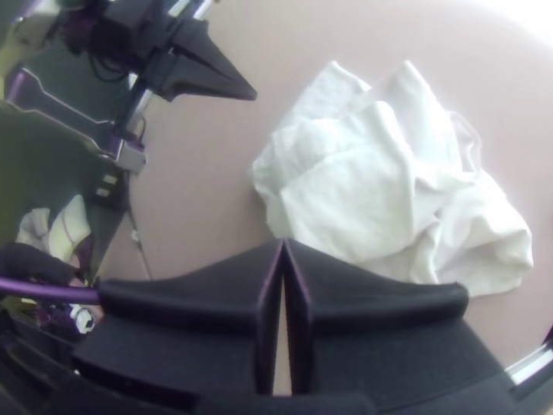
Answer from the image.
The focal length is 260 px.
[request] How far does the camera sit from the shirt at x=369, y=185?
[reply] 16 centimetres
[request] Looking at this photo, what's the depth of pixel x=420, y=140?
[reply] 16 centimetres
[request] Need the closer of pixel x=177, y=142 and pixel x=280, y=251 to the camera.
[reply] pixel x=280, y=251
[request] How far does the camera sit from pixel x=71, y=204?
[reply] 178 centimetres
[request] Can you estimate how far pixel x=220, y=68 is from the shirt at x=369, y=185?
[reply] 15 centimetres
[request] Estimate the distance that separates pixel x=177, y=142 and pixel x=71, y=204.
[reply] 203 centimetres
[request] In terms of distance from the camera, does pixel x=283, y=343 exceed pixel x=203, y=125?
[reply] no
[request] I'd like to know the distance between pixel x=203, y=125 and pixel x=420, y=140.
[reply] 39 centimetres
